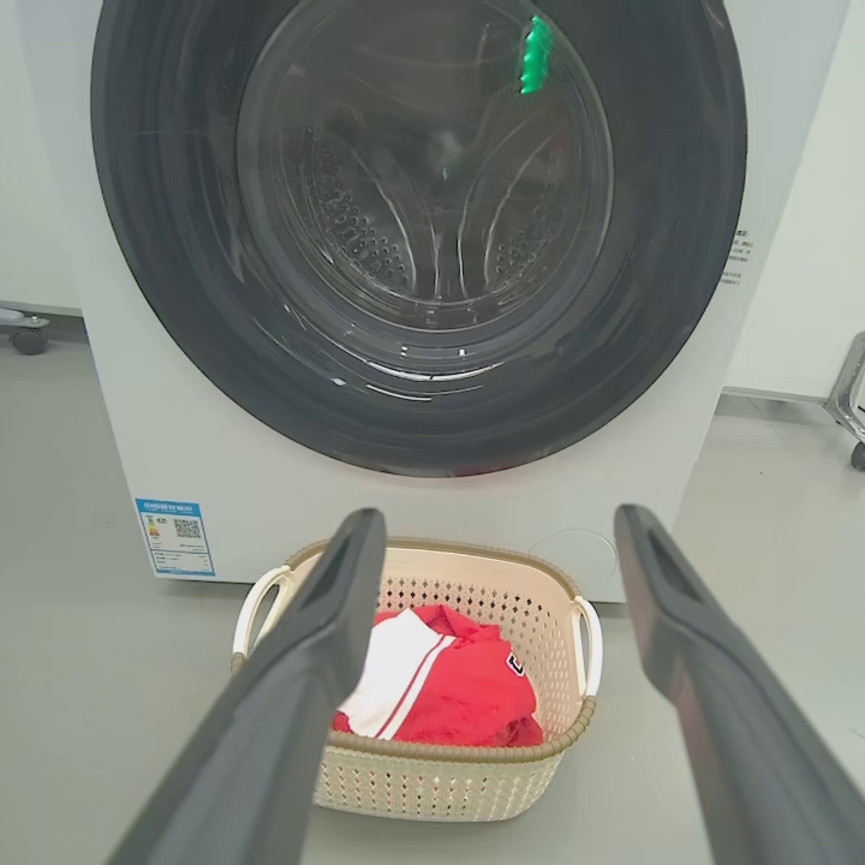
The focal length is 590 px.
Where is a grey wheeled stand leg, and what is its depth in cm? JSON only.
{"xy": [843, 400], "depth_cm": 123.2}
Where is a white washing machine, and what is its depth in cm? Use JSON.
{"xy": [422, 202], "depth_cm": 51.7}
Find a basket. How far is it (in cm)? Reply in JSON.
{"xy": [385, 779], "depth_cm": 44.6}
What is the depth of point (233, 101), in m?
0.439
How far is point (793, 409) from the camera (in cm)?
130.1
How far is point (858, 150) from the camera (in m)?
1.021
